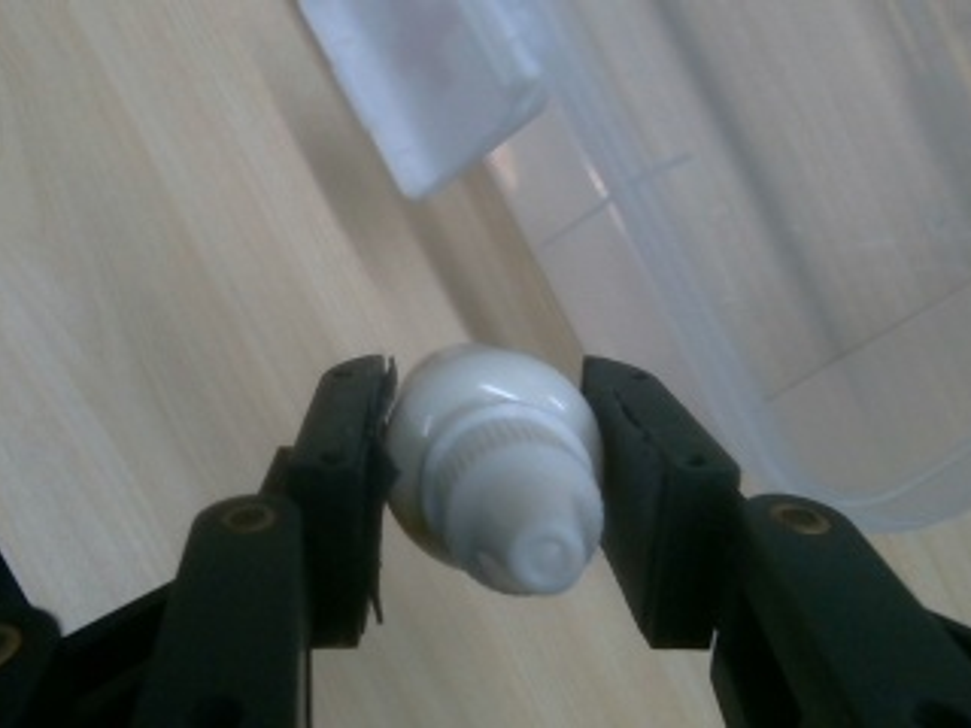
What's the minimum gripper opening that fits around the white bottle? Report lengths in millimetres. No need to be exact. That'd be about 26 millimeters.
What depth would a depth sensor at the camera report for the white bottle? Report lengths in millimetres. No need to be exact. 80 millimeters from the camera.
